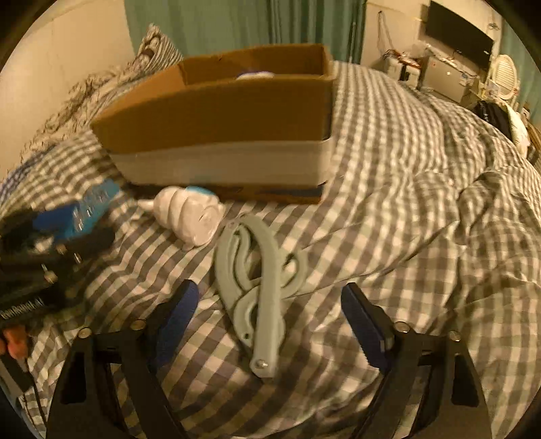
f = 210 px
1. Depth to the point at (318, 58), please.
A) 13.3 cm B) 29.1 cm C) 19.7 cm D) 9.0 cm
C
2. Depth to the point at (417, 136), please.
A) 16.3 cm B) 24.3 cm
B
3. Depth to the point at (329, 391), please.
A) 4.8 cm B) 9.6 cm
B
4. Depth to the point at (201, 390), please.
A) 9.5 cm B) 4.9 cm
A
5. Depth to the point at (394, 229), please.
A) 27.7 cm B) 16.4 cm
B
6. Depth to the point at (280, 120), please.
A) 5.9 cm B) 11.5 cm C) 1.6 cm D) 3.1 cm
B
